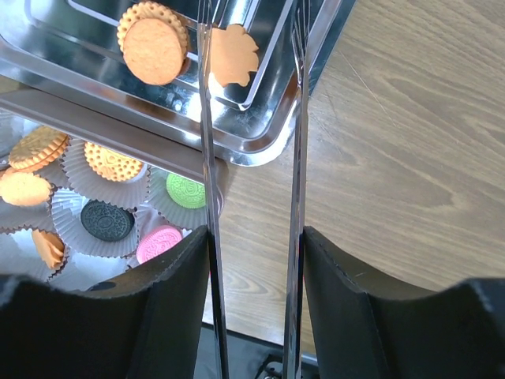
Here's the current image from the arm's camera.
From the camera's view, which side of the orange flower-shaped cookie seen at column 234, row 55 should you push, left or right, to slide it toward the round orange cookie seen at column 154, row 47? Right.
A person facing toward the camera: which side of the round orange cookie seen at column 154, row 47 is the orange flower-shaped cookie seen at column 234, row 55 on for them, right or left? Left.
